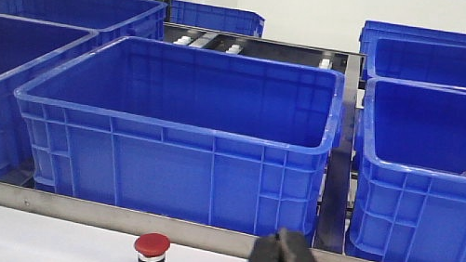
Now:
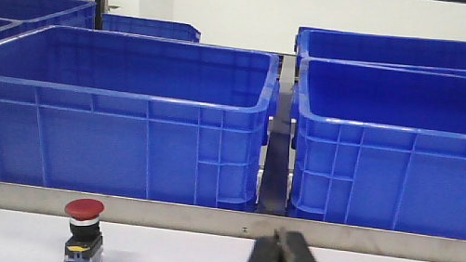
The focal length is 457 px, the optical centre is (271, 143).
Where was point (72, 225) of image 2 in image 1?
[140, 260]
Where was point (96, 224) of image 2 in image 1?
[162, 260]
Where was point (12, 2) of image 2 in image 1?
[90, 3]
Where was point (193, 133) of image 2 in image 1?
[256, 168]
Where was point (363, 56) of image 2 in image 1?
[433, 66]
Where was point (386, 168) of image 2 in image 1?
[452, 218]
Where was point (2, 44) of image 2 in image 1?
[81, 61]
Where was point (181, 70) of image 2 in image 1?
[246, 84]
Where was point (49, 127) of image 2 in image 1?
[122, 153]
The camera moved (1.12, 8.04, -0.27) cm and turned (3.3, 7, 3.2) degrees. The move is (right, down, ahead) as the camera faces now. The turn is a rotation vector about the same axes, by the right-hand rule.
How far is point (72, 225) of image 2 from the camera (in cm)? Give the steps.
Match in image 1: (140, 260)
Lens distortion: small
With the camera's turn undone = (140, 260) rotated by (-3.3, -7, -3.2) degrees = (82, 304)
Parallax in y = 304 − 225 = 79 px
Pixels from centre = 304 − 143 = 161 px
Depth = (focal length × move down − pixels from centre × move ahead) ÷ parallax = (457 × 8.04 − 161 × (-0.27)) ÷ 79 = (3674.28 − (-43.47)) ÷ 79 = 3717.75 ÷ 79 = 47.1 cm
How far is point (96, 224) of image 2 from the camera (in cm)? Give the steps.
Match in image 1: (162, 260)
Lens distortion: small
With the camera's turn undone = (162, 260) rotated by (-3.3, -7, -3.2) degrees = (106, 301)
Parallax in y = 301 − 224 = 77 px
Pixels from centre = 301 − 143 = 158 px
Depth = (focal length × move down − pixels from centre × move ahead) ÷ parallax = (457 × 8.04 − 158 × (-0.27)) ÷ 77 = (3674.28 − (-42.66)) ÷ 77 = 3716.94 ÷ 77 = 48.3 cm
